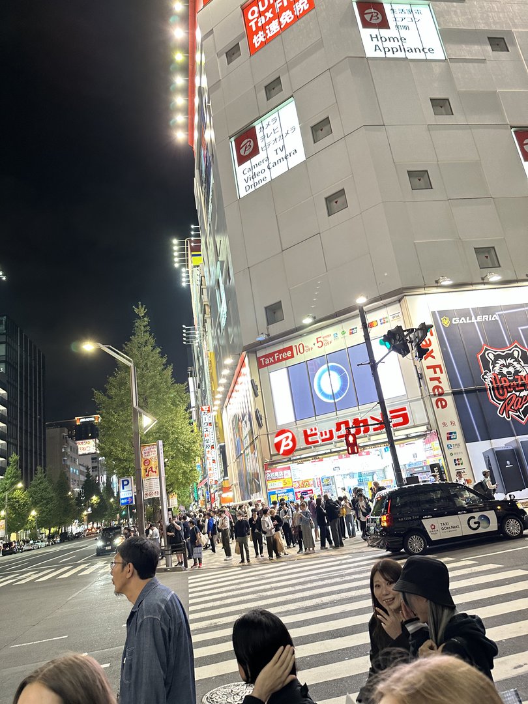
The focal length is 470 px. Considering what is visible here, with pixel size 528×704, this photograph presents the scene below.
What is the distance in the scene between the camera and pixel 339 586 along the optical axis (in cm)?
1006

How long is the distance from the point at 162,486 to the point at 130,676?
17040 millimetres

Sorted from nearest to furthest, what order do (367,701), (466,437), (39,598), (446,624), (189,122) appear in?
(367,701)
(446,624)
(39,598)
(466,437)
(189,122)

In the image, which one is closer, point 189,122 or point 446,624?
point 446,624

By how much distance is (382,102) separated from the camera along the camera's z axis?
26.6 metres

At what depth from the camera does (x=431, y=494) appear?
12859mm

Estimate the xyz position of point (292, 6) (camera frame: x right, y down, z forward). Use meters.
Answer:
(1.84, -22.48, 30.47)

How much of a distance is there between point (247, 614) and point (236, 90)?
3510 centimetres

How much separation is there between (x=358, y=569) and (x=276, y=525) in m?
6.28

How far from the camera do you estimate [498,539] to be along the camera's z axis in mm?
13391

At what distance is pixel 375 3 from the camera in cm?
2873

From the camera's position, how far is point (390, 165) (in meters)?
25.3

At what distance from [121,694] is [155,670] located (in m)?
0.27

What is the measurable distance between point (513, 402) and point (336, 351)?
8.96 meters

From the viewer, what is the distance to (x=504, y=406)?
2238 cm

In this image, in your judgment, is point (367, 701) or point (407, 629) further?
point (407, 629)

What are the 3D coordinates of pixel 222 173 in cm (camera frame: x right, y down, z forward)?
(-277, -1193, 3136)

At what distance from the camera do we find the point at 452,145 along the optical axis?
26.3 m

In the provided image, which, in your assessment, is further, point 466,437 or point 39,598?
point 466,437

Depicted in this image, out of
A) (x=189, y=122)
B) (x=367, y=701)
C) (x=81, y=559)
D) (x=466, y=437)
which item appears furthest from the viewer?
(x=189, y=122)

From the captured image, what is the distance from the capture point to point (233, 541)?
102ft

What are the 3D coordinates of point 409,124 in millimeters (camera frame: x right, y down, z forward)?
(8158, -12814, 26359)

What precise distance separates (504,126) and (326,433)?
20.5 meters
